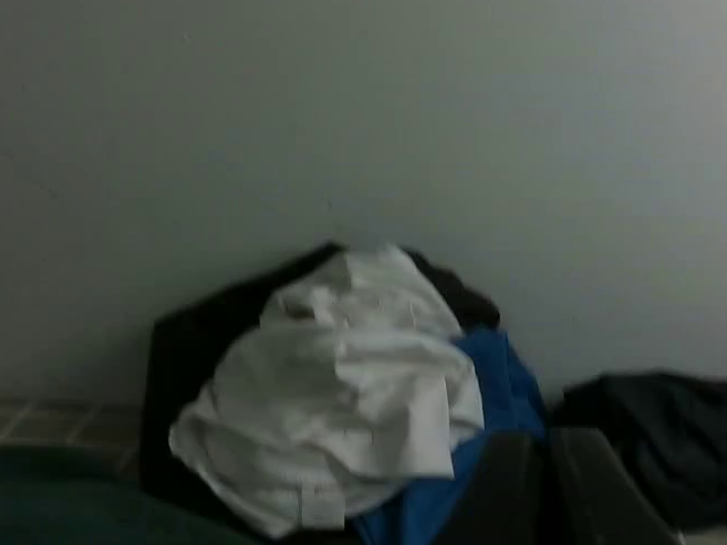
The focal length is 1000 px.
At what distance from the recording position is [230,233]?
2.223 ft

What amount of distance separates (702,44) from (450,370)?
0.816ft

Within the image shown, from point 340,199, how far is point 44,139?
187 mm

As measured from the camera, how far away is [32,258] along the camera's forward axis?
0.706 metres

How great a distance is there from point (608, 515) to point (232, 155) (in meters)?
0.580

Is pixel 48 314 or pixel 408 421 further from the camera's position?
pixel 48 314

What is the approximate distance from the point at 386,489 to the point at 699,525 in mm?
194

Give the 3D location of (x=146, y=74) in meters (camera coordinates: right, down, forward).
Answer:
(-0.131, -0.121, 0.638)

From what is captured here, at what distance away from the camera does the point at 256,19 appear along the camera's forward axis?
611 millimetres

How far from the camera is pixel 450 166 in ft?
2.069

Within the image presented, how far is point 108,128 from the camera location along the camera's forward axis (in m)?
0.658

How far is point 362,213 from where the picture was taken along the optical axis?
2.150 ft

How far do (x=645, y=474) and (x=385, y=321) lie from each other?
0.593 feet

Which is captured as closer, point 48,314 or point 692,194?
point 692,194

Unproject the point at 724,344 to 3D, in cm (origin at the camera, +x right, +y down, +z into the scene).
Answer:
(24.5, 5.0, 66.1)

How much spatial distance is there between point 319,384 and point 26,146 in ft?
0.795

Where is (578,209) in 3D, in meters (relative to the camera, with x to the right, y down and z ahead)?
(0.137, -0.040, 0.631)

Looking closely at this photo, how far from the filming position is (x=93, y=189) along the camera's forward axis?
0.679 m

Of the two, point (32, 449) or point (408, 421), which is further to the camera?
point (32, 449)

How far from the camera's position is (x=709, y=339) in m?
0.661

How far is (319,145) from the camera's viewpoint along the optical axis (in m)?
0.639
